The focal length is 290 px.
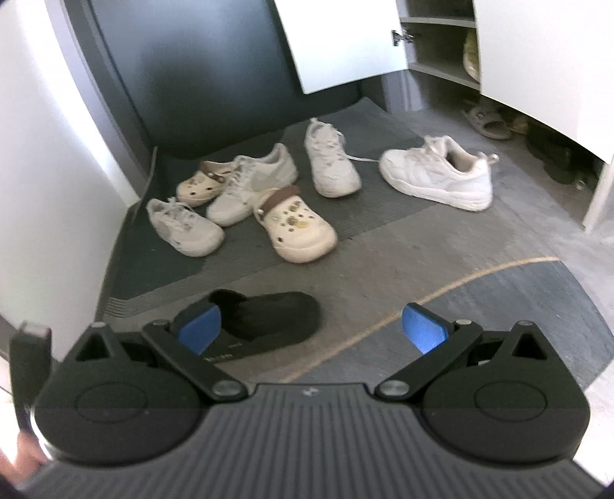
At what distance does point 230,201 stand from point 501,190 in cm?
67.2

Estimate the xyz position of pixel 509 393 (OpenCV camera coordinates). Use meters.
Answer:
(0.045, 0.034, 0.047)

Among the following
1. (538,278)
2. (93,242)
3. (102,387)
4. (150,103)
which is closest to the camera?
(102,387)

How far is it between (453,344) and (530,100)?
0.649 m

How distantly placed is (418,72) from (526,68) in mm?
525

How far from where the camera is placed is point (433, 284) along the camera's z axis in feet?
1.492

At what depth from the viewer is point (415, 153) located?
22.89 inches

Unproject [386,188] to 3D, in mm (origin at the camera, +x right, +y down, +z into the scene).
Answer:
(182, -134, 659)

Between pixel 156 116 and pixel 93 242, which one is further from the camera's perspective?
pixel 156 116

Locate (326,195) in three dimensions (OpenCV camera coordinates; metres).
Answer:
(0.039, -0.116, 0.670)

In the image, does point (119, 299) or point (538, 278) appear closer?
point (538, 278)

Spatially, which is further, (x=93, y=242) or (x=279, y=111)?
(x=279, y=111)

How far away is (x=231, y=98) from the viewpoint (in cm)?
93.4

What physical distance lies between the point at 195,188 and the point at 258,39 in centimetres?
58.2

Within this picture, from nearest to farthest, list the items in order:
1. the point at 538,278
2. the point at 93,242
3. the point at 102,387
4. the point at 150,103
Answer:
the point at 102,387 → the point at 538,278 → the point at 93,242 → the point at 150,103

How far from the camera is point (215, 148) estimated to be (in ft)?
3.409

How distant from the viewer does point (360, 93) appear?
3.434 ft

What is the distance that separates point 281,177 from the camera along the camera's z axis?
2.396 feet

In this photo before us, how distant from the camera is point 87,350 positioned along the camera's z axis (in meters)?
0.065

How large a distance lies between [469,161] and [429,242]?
0.638 feet

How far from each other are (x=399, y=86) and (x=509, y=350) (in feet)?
3.416

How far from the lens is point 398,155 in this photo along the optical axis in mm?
629

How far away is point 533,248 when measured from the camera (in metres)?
0.432
